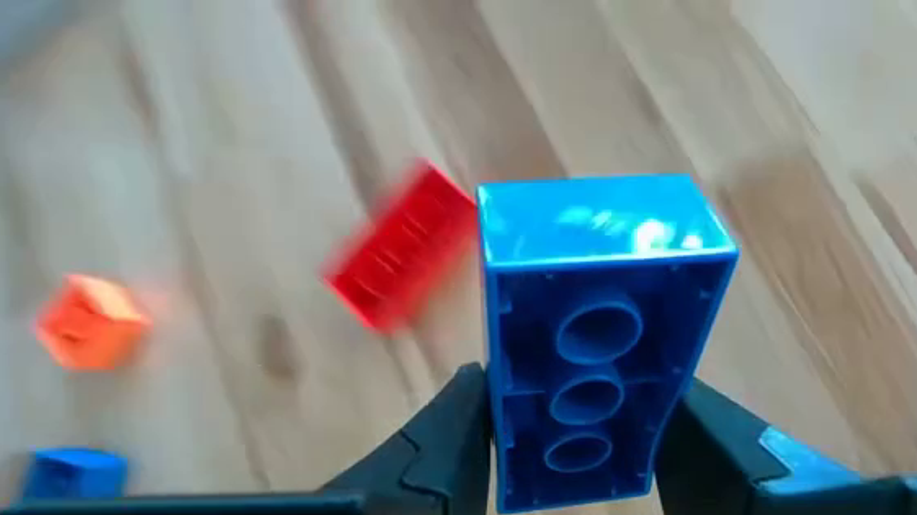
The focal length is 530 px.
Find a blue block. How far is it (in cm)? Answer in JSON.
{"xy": [610, 252], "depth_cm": 6.3}
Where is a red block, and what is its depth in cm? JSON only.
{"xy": [381, 278], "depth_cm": 20.8}
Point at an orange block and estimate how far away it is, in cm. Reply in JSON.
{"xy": [90, 326], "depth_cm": 24.2}
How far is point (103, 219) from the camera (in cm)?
27.8
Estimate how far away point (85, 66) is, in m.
0.301
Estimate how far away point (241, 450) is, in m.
0.235
